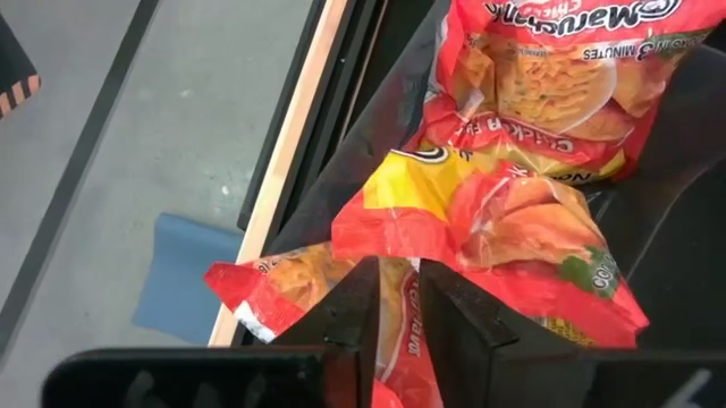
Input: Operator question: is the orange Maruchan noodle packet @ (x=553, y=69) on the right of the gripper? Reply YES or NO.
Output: YES
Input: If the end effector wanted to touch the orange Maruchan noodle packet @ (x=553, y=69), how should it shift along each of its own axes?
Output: right 66 mm, up 57 mm, forward 62 mm
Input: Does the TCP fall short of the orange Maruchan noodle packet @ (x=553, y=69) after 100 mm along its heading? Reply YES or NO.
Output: NO
